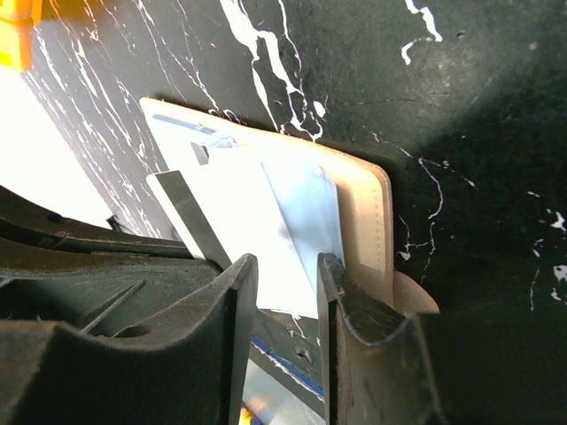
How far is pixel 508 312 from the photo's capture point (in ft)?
0.318

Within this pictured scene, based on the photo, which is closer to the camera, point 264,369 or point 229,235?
point 229,235

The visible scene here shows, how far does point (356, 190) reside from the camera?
0.374 ft

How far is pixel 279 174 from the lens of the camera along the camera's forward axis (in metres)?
0.138

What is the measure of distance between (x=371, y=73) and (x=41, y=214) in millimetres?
169

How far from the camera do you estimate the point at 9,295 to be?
0.553ft

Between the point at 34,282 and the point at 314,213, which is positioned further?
the point at 34,282

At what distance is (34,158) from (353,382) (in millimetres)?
665

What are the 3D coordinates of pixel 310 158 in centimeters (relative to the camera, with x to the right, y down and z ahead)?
(0.9, -1.7, 12.3)

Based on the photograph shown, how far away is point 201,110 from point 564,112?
0.140 m

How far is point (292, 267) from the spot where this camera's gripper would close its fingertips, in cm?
2.0

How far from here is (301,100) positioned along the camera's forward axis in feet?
0.377

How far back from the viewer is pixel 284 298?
0.190 m

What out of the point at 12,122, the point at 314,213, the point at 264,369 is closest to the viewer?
the point at 314,213

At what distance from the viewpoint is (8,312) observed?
0.167 metres

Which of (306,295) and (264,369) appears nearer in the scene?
(306,295)

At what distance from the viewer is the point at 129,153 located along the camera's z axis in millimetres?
320

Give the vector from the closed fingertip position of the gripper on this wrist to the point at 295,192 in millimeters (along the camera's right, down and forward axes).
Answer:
(4, -26, -12)

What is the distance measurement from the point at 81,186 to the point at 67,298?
526mm

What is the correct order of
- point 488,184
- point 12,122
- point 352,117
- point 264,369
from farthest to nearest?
point 12,122
point 264,369
point 352,117
point 488,184

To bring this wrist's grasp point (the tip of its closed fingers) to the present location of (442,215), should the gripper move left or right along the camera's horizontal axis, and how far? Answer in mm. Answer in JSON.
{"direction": "right", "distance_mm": 40}

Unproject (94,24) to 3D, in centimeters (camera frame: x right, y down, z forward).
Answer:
(-10.2, -10.2, 21.4)

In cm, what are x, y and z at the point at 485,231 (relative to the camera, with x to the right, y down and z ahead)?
(4.8, 0.5, 8.9)

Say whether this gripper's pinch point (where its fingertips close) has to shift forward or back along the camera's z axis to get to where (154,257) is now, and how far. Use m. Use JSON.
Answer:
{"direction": "forward", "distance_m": 0.032}

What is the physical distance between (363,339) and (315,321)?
0.152m

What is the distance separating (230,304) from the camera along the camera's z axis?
0.358 feet

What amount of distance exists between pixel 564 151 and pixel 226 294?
0.083m
